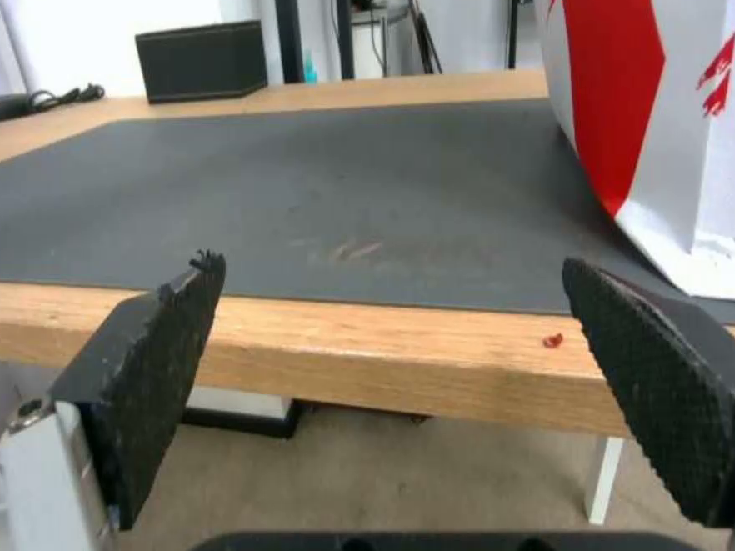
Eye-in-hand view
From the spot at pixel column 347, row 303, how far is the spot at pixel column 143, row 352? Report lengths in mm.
That's roughly 142 millimeters.
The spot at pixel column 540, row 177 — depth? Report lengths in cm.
Around 32.2 centimeters.
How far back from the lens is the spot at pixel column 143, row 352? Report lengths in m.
I'd say 0.084 meters.
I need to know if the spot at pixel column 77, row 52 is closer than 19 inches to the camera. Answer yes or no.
No.
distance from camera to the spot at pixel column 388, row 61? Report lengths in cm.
Its depth is about 193.6 centimeters.
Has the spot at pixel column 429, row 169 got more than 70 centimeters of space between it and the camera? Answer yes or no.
No.
